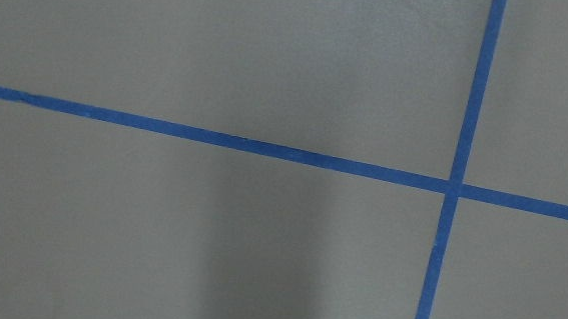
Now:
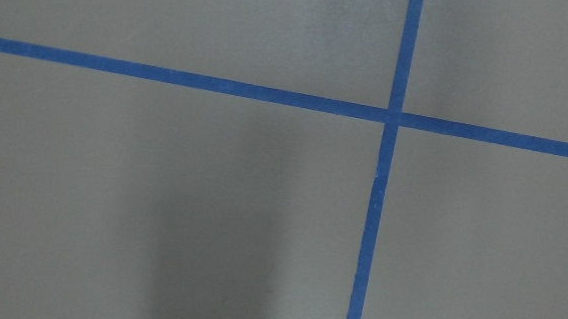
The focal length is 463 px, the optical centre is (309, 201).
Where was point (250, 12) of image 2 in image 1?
[319, 85]
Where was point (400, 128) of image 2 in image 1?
[460, 199]
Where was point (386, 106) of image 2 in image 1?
[447, 177]
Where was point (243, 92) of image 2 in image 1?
[310, 160]
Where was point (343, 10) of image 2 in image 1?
[408, 84]
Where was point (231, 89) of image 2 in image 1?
[299, 157]
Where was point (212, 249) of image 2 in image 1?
[277, 305]
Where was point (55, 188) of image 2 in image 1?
[136, 243]
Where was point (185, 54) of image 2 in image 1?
[257, 123]
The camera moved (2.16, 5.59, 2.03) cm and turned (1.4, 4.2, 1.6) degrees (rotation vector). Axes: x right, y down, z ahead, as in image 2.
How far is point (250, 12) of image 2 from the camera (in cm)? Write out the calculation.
In image 1: (319, 85)
Lens distortion: small
Without the rotation = (319, 85) rotated by (-1.4, -4.2, -1.6) degrees = (282, 97)
Parallax in y = 97 - 12 = 85 px
Pixels from centre = 97 - 201 = -104 px
Depth = (focal length * move down - pixels from centre * move ahead) / parallax = (463 * 5.59 - (-104) * 2.03) / 85 = (2588.17 - (-211.12)) / 85 = 2799.29 / 85 = 32.9 cm
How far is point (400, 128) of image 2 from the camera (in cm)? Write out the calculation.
In image 1: (460, 199)
Lens distortion: small
Without the rotation = (460, 199) rotated by (-1.4, -4.2, -1.6) degrees = (423, 207)
Parallax in y = 207 - 128 = 79 px
Pixels from centre = 207 - 201 = 6 px
Depth = (focal length * move down - pixels from centre * move ahead) / parallax = (463 * 5.59 - 6 * 2.03) / 79 = (2588.17 - 12.18) / 79 = 2575.99 / 79 = 32.6 cm
